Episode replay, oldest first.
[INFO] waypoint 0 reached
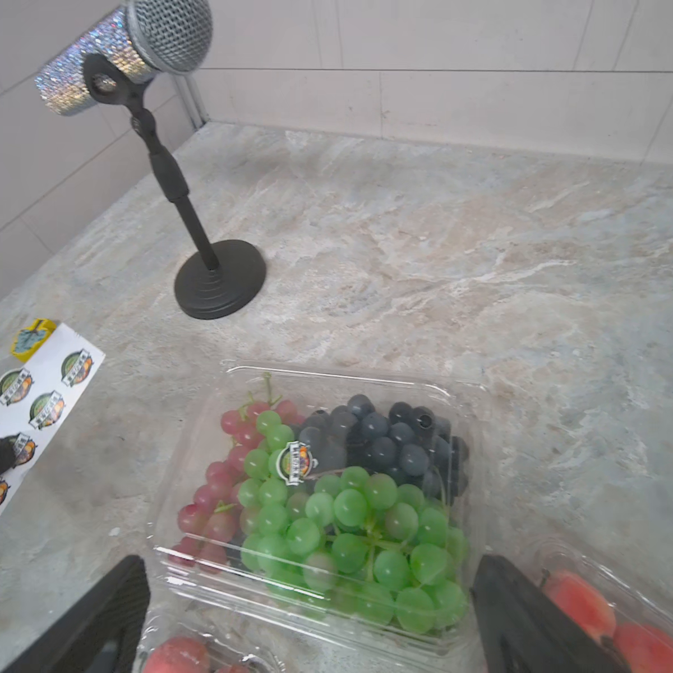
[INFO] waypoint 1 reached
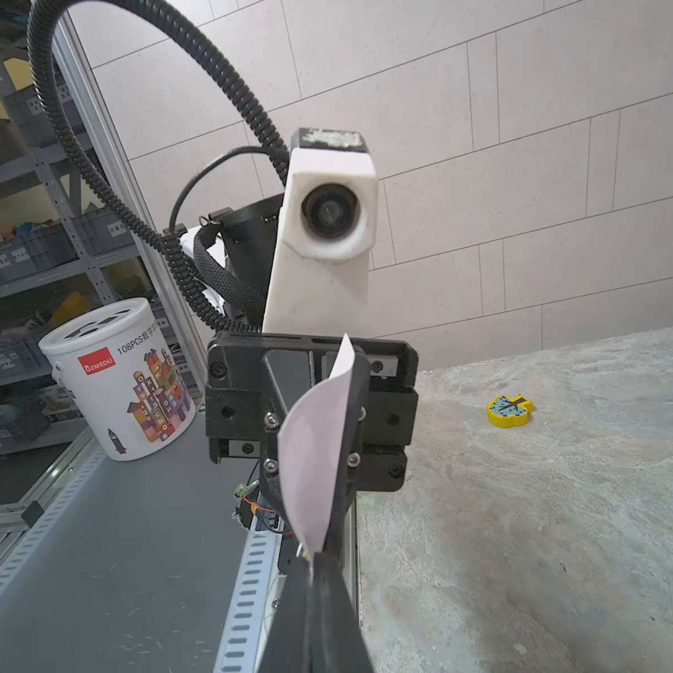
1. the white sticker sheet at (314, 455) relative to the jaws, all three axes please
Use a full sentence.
Using the gripper's own axes, the move from the fingertips to the white sticker sheet at (314, 455) is 0.1cm right, 2.4cm up and 1.3cm forward.
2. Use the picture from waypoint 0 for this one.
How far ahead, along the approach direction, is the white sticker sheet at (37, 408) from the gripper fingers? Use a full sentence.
Only counting the approach direction, the white sticker sheet at (37, 408) is forward of the fingertip plane by 12.7cm.
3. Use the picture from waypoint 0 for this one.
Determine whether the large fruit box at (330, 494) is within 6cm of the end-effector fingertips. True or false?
false
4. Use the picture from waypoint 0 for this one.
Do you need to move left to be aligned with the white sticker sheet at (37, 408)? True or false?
true
